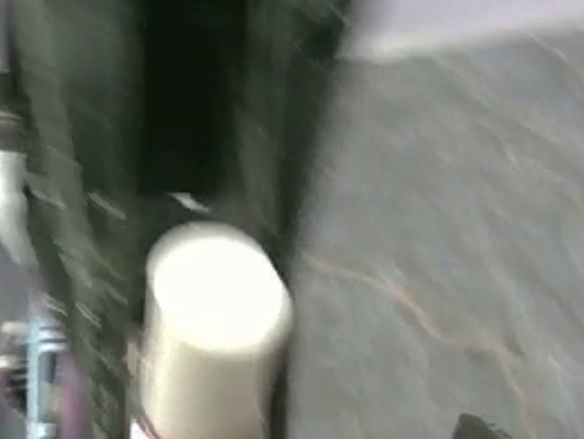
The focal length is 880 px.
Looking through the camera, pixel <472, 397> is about 55 cm away.
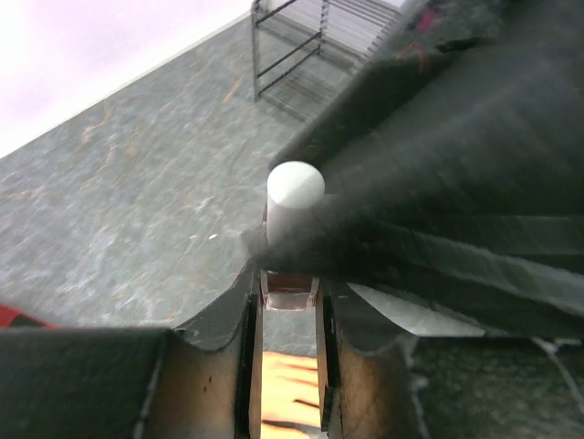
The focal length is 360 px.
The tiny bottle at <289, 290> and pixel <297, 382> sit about 29 cm from each other.
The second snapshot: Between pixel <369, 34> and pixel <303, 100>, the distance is 22 cm.
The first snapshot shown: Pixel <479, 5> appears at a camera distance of 78 cm.
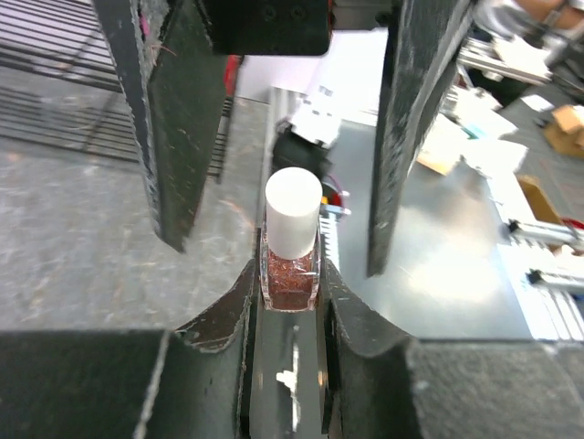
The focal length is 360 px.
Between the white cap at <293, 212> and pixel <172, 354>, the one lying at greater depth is the white cap at <293, 212>.
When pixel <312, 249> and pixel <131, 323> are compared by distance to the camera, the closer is pixel <312, 249>.
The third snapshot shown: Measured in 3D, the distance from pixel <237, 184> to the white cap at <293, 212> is 52 cm.
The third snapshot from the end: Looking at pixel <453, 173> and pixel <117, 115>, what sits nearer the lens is pixel <117, 115>.
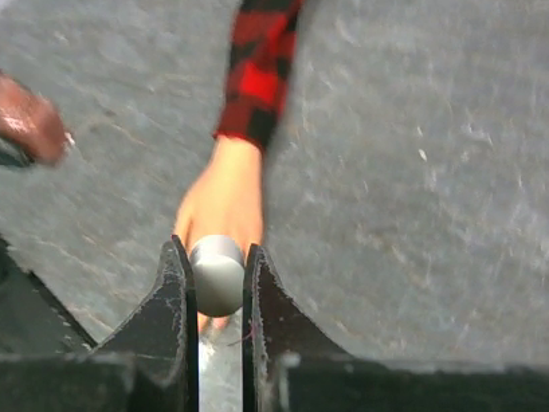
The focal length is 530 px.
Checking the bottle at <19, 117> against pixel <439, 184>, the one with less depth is the bottle at <19, 117>.
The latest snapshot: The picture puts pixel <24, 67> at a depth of 66 cm.
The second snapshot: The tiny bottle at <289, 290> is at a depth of 13 cm.
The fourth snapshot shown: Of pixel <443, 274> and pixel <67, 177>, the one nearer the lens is pixel <443, 274>.
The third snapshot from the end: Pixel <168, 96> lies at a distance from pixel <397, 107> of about 64 cm.
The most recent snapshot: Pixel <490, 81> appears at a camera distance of 56 cm.
